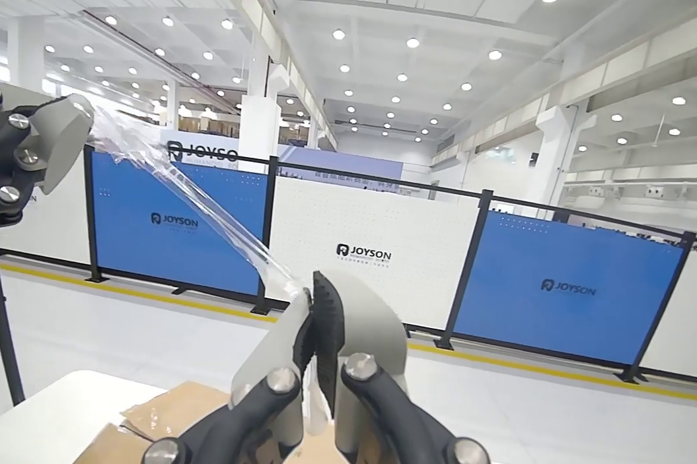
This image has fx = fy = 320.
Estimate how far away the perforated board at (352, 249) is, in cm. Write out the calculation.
True size ~ 143.1 cm
Endpoints: (271, 236), (461, 268)
Size in the image = sqrt((461 - 271)**2 + (268 - 236)**2) = 193 px
Depth = focal length * true size / size in the image = 320 * 143.1 / 193 = 237.3 cm
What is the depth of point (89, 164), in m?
2.445
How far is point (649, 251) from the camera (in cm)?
206.9
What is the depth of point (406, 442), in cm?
6.4
